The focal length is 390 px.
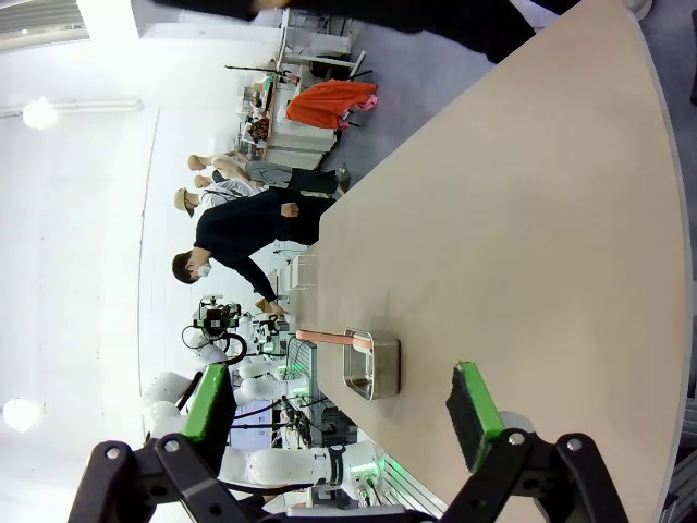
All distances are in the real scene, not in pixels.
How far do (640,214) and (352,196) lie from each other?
2.670 ft

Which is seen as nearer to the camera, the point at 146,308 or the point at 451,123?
the point at 451,123

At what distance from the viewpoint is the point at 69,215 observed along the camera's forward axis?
3.818 m

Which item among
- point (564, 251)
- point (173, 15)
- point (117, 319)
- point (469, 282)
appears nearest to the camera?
point (564, 251)

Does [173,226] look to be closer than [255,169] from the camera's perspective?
No

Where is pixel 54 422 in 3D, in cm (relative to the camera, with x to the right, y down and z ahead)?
(-363.7, 189.2, 363.4)

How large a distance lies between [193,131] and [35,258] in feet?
8.231

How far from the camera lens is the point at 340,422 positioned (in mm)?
2442

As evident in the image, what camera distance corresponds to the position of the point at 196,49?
11.710 ft

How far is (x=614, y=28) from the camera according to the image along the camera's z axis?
0.848ft

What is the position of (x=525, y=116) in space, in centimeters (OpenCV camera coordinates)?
(20.2, -17.6, 40.1)

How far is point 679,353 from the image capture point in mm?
219

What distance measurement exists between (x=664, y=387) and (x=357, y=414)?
2.485 ft

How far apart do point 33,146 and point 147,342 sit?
2.913 m

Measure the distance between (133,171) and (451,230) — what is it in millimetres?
4578

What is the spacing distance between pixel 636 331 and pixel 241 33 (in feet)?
14.528

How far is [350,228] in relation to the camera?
3.368 ft

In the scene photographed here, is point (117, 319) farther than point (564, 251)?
Yes

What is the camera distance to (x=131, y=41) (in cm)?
326.2

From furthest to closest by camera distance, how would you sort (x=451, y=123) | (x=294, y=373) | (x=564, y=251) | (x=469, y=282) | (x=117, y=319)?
(x=117, y=319) → (x=294, y=373) → (x=451, y=123) → (x=469, y=282) → (x=564, y=251)

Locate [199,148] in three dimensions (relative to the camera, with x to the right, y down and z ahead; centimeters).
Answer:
(-179.3, -143.4, 434.8)

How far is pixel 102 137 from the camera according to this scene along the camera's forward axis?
395.2cm

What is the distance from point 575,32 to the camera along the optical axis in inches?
12.13
